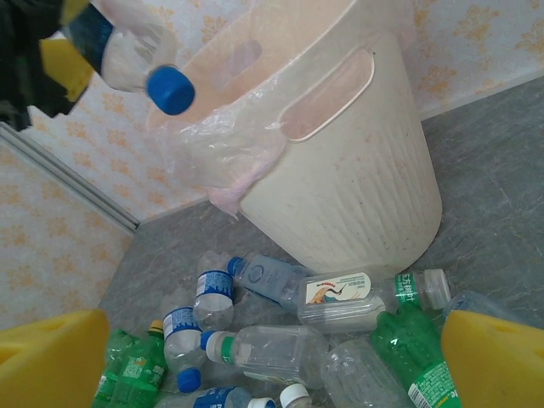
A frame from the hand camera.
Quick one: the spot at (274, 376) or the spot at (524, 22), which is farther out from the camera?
That's the spot at (524, 22).
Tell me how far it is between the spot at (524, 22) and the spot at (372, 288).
The distance is about 44.8 centimeters.
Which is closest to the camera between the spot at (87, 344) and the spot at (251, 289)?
The spot at (87, 344), by the look of it.
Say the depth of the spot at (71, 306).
79.1 centimeters, roughly.
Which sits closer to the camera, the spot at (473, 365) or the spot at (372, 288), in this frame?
It's the spot at (473, 365).
